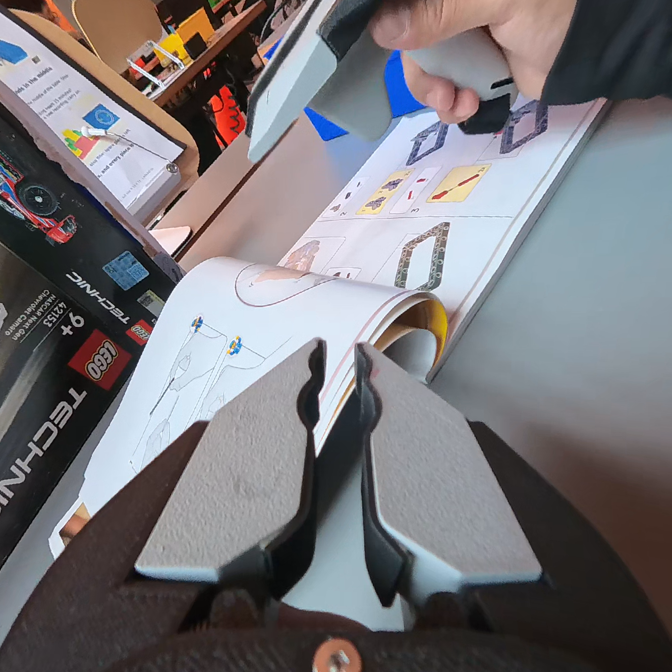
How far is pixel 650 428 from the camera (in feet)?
0.475

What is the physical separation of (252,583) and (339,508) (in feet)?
0.417

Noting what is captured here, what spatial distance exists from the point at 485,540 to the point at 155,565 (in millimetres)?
54

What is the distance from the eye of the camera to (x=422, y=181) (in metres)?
0.335

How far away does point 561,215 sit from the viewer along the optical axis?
0.790 feet

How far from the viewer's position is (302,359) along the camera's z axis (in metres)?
0.117

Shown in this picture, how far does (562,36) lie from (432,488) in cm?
23.4

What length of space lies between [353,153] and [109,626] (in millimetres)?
465

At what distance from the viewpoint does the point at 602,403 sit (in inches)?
6.25

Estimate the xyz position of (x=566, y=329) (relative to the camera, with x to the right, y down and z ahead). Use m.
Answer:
(0.108, -0.002, 0.190)

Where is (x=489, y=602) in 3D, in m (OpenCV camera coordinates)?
(0.023, 0.040, 0.056)

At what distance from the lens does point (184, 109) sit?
75.84 inches

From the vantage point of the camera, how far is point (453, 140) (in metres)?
0.359

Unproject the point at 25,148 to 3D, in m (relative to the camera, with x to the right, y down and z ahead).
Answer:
(-0.206, -0.123, 0.291)

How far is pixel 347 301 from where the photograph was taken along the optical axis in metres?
0.191

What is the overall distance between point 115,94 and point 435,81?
0.422m

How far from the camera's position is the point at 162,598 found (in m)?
0.057
